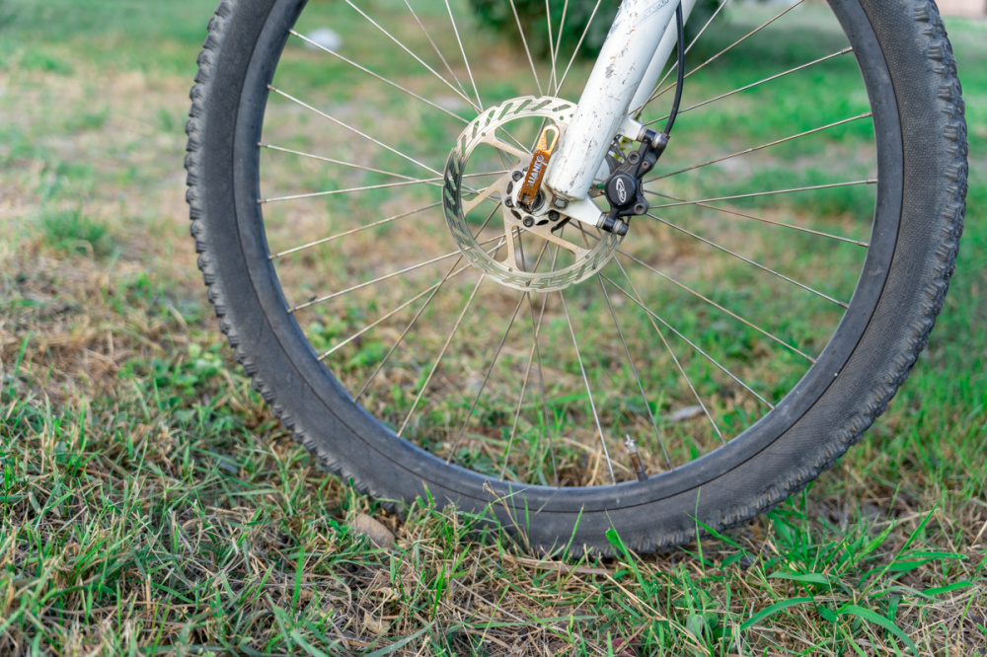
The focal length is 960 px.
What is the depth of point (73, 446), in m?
0.826
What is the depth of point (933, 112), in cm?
71.2
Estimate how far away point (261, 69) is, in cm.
80.0
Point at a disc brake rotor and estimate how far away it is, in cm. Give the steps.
Location: (509, 205)
Endpoints: (482, 114), (553, 288)
Size in the image = √((553 - 482)² + (288 - 114)²) = 188 px
Real size ≈ 15.6 cm
Distance from the camera = focal length × real size / size in the image = 960 × 15.6 / 188 = 79.7 cm
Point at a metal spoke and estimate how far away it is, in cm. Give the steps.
Location: (527, 372)
Endpoints: (501, 478), (545, 242)
Size in the image = √((545 - 501)² + (478 - 242)²) = 240 px
Real size ≈ 22.3 cm
Distance from the camera = focal length × real size / size in the image = 960 × 22.3 / 240 = 89.2 cm
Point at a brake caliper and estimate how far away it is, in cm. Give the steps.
Location: (631, 180)
Endpoints: (607, 230), (656, 132)
Size in the image = √((656 - 607)² + (230 - 132)²) = 110 px
Real size ≈ 8.7 cm
Distance from the camera = focal length × real size / size in the image = 960 × 8.7 / 110 = 75.9 cm
